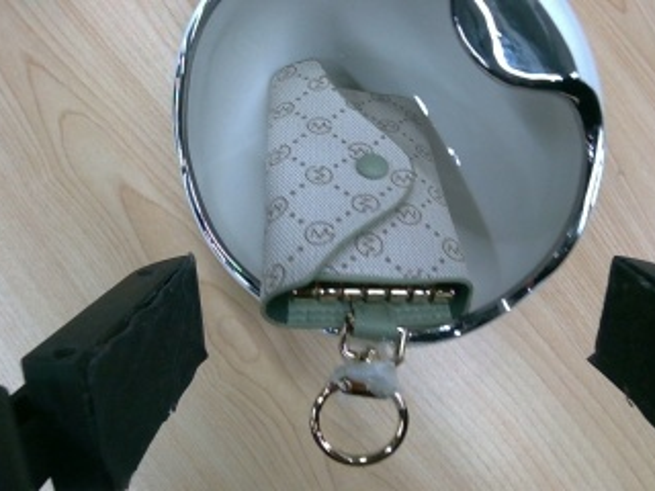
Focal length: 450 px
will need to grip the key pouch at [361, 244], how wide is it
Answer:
5.9 cm
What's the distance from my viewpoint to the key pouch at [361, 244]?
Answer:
13.0 cm
